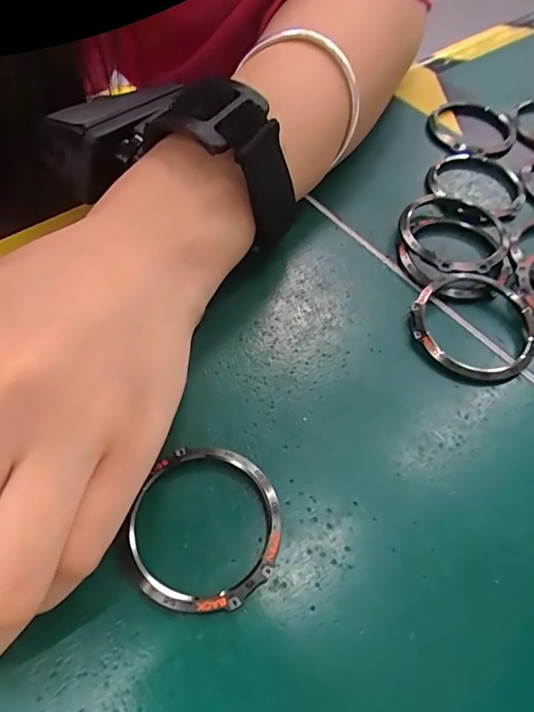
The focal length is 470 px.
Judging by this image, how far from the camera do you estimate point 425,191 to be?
0.238 meters

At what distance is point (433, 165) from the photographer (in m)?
0.242

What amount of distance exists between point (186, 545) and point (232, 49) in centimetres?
24.2

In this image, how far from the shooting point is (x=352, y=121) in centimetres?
20.6

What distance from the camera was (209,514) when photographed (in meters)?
0.146

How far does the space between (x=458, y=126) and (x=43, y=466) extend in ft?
0.897

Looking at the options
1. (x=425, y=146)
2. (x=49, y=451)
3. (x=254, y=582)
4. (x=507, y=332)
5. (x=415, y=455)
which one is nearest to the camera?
(x=49, y=451)

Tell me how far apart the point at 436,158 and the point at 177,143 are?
0.471ft

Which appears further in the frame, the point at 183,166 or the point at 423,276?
the point at 423,276

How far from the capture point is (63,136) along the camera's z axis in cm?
18.2

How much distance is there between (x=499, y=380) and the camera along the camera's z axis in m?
0.176

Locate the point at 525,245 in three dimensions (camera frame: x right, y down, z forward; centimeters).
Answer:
(12.0, -5.1, 22.0)

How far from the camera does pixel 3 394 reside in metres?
0.101

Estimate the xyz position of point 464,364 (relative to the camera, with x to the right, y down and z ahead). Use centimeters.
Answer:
(7.4, 0.3, 17.8)

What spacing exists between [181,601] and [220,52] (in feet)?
0.849

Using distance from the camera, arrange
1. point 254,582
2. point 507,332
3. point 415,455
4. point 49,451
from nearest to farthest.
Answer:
point 49,451
point 254,582
point 415,455
point 507,332

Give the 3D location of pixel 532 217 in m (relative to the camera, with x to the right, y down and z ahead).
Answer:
(0.128, -0.067, 0.229)

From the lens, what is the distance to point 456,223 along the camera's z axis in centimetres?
22.2

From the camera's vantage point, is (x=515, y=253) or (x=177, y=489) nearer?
(x=177, y=489)

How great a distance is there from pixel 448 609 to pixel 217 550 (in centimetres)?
6.9

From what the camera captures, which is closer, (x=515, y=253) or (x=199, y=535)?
(x=199, y=535)

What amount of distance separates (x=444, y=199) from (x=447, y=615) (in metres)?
0.181

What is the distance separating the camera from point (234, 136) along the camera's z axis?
0.528 feet
